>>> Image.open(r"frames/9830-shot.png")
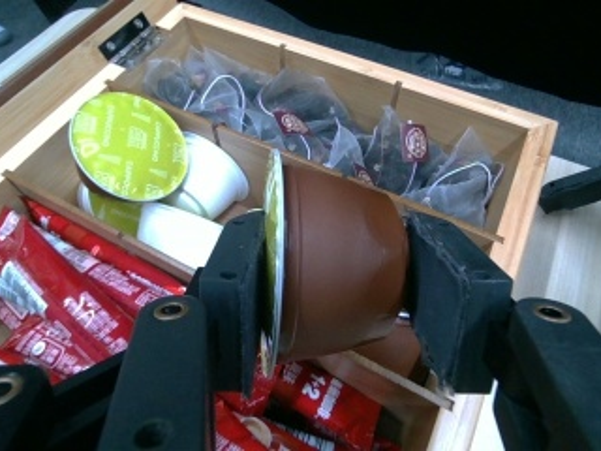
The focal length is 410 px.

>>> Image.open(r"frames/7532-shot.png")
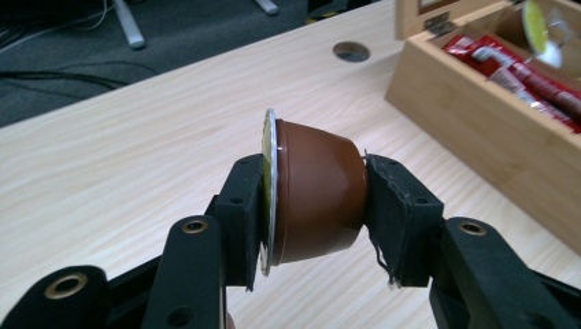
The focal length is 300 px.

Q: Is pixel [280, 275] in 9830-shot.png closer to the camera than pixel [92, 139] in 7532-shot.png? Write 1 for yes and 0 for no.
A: 1
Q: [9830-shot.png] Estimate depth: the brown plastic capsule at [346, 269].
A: 8.8 centimetres.
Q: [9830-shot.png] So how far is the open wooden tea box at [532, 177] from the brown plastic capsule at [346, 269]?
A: 13.6 centimetres.
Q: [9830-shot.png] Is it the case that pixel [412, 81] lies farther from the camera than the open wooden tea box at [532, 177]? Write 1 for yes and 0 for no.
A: 1
